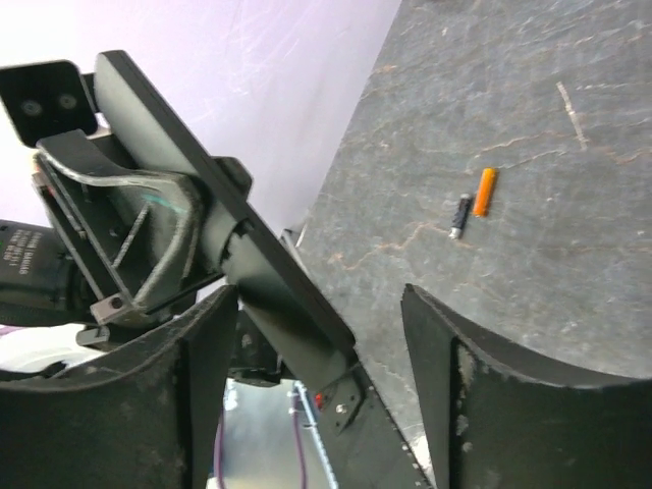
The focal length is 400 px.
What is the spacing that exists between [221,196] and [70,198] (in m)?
0.103

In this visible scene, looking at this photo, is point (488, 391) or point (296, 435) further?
point (296, 435)

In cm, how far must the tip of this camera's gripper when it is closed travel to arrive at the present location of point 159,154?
8.2

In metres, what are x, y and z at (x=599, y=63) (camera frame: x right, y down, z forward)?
(0.204, -0.134, 0.291)

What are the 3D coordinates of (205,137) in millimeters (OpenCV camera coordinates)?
(-191, -173, 636)

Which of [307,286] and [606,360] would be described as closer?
[307,286]

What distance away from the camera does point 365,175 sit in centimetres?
55.6

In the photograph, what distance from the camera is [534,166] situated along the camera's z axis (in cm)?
32.0

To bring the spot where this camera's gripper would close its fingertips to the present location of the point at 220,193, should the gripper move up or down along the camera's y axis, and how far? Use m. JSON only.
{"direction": "up", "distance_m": 0.036}

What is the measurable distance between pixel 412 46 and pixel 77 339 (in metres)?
0.513

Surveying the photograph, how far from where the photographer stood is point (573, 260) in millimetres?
275

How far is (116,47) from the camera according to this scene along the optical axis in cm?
54.7

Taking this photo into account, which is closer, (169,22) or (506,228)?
(506,228)

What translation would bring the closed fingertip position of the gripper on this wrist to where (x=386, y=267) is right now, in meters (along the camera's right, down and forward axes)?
(0.075, 0.008, 0.314)

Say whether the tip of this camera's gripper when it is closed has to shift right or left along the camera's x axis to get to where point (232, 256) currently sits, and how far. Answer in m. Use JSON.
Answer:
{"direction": "left", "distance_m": 0.031}

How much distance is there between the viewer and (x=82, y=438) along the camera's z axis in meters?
0.055

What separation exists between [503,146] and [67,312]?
14.48 inches

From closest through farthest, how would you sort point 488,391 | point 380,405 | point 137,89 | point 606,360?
point 488,391, point 137,89, point 606,360, point 380,405

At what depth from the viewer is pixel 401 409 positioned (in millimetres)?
387

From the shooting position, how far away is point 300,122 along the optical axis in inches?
26.37

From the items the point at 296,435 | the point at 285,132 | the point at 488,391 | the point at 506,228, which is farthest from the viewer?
the point at 285,132

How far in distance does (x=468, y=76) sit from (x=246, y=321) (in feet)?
1.165

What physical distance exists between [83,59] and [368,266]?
1.580 feet

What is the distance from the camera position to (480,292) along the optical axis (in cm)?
33.8

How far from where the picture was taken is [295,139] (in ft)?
2.234

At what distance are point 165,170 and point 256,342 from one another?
31.1 cm

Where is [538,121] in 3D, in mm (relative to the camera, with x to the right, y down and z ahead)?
(177, -102, 327)
